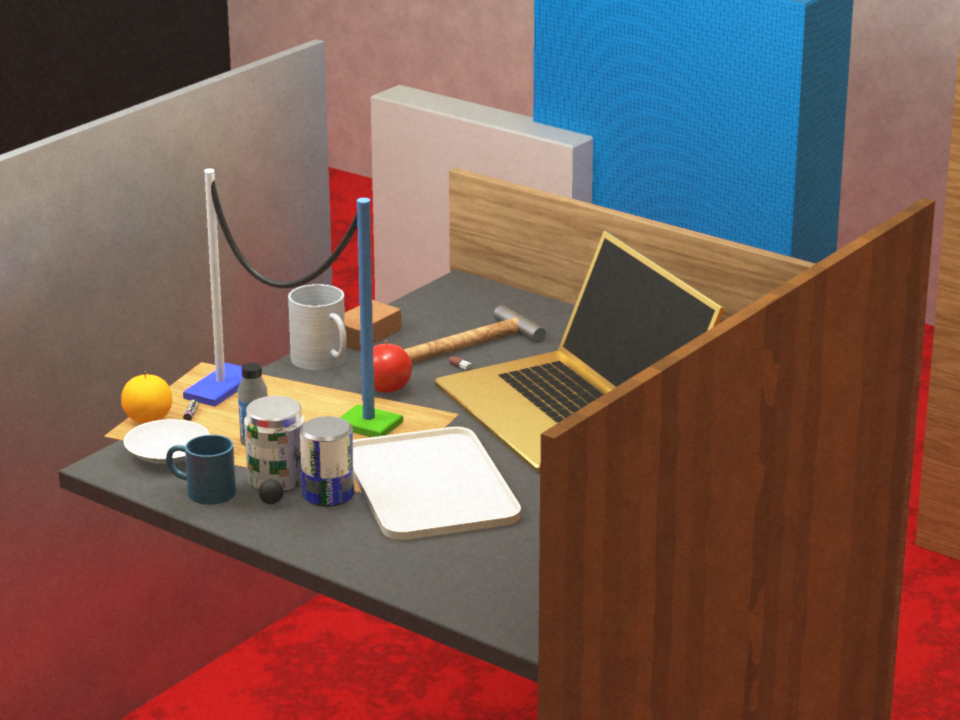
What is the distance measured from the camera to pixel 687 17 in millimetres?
4471

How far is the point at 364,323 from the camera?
3461 mm

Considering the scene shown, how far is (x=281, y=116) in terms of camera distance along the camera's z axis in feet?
13.389

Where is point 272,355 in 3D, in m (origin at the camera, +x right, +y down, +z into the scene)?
(-0.374, -0.008, 4.232)

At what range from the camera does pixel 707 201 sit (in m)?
4.590

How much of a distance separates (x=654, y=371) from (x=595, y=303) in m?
0.759

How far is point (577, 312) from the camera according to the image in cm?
373.3

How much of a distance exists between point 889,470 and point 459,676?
40.62 inches

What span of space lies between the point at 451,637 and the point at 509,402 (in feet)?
2.103

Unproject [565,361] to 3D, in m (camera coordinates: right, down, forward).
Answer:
(0.135, 0.002, 3.721)

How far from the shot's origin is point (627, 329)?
3.618 metres

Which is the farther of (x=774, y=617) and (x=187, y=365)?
(x=187, y=365)

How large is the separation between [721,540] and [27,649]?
131.5cm

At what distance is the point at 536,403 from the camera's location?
141.05 inches

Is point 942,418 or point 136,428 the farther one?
point 942,418

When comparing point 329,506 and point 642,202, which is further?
point 642,202

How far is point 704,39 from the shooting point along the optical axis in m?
4.464
